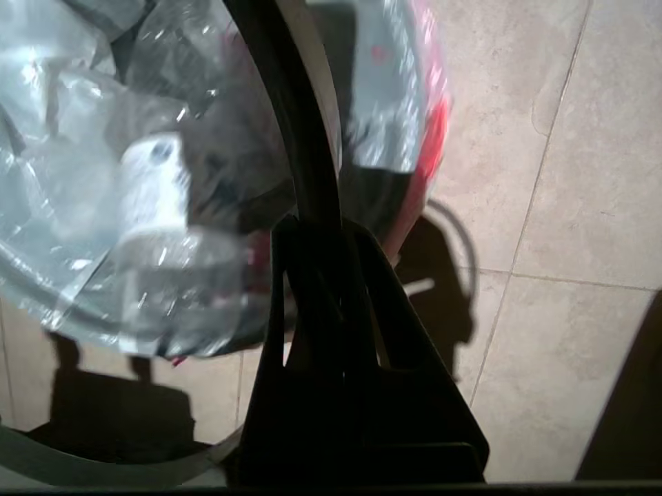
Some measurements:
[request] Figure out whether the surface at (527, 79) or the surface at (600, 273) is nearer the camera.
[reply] The surface at (527, 79).
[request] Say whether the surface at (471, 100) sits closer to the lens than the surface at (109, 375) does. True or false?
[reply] True
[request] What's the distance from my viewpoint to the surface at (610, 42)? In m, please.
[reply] Estimated at 0.452 metres.
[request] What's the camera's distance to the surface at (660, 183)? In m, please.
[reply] Its depth is about 0.507 metres.
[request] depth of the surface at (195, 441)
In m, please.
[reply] That's 0.598 metres.
